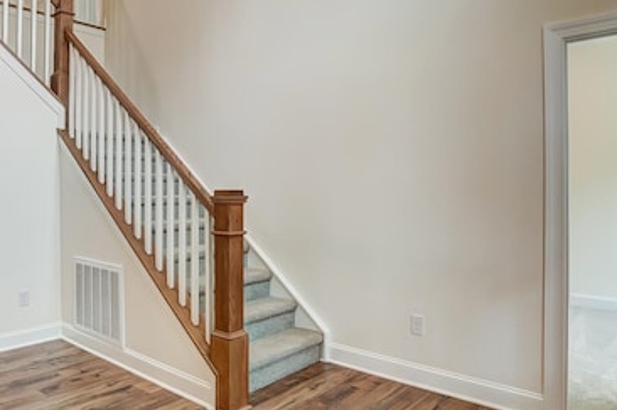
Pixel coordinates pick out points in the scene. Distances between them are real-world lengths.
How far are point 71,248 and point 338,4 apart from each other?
8.80 feet

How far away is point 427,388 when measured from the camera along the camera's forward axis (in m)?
3.17

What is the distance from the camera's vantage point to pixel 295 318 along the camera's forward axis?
3.65 m

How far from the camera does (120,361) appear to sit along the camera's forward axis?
10.6ft

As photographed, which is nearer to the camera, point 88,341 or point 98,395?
point 98,395

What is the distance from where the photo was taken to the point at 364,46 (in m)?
3.32

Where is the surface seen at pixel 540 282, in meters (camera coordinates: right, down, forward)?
(1.15, 0.39, 2.84)

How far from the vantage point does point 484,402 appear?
9.87 ft

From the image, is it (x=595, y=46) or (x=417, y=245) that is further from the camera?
(x=595, y=46)

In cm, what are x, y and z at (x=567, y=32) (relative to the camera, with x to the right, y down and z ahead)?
(125, -86, 274)

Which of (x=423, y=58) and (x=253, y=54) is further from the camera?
(x=253, y=54)

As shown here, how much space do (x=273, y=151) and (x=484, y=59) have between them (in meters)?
1.52

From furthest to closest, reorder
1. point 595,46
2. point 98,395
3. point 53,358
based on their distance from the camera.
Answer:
point 595,46
point 53,358
point 98,395

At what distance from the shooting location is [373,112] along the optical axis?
3300mm

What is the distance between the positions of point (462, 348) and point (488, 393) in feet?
0.84

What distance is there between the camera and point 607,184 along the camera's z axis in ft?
17.7

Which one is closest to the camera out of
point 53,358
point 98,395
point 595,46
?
point 98,395

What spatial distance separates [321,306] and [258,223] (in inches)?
31.1

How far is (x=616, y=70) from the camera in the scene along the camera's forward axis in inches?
212

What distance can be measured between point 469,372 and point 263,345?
47.2 inches

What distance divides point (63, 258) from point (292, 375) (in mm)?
2036

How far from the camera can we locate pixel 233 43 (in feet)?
13.0

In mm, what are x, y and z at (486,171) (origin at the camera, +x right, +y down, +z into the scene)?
(943, -191, 2963)
